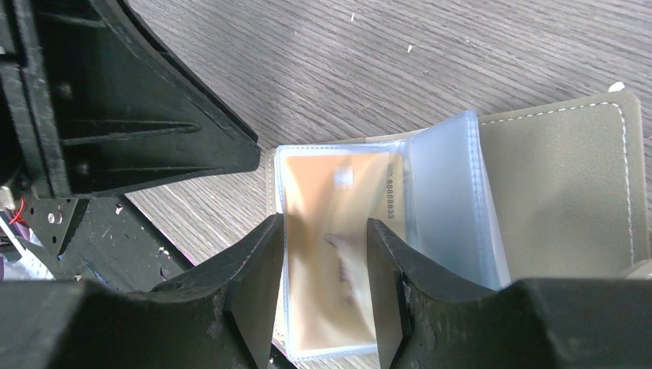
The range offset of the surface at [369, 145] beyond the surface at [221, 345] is 9 centimetres.
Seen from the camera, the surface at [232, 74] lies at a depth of 20 centimetres.
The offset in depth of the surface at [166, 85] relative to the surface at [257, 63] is -7 centimetres.
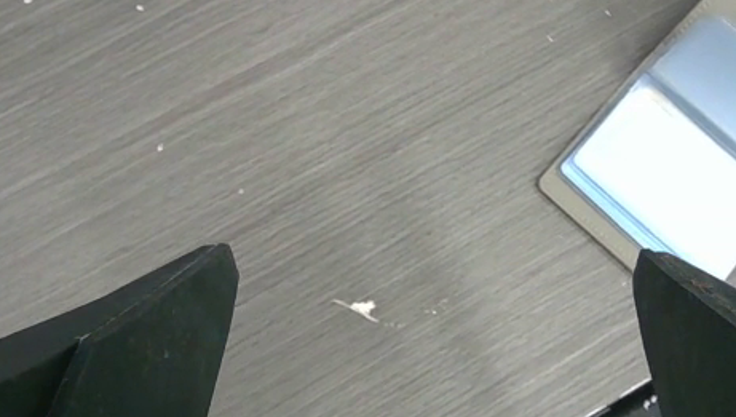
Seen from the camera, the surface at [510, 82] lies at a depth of 34 centimetres.
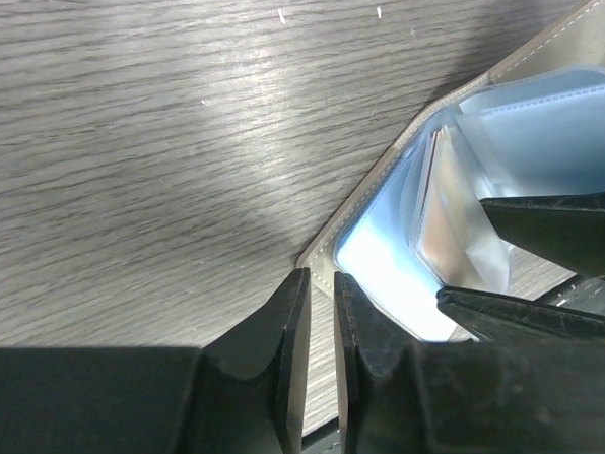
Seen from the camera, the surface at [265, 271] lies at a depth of 16 centimetres.
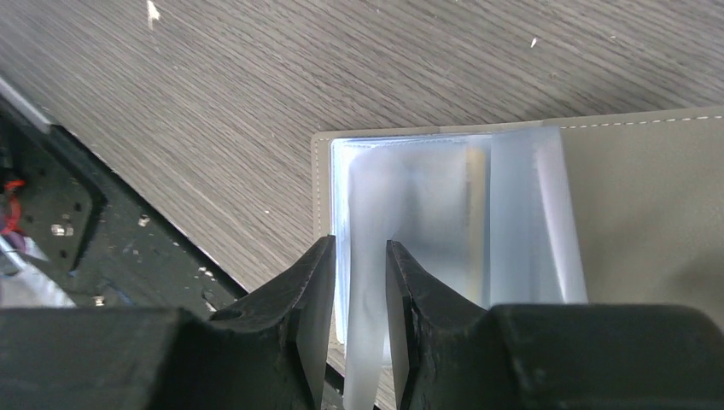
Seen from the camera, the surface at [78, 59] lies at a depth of 23 centimetres.
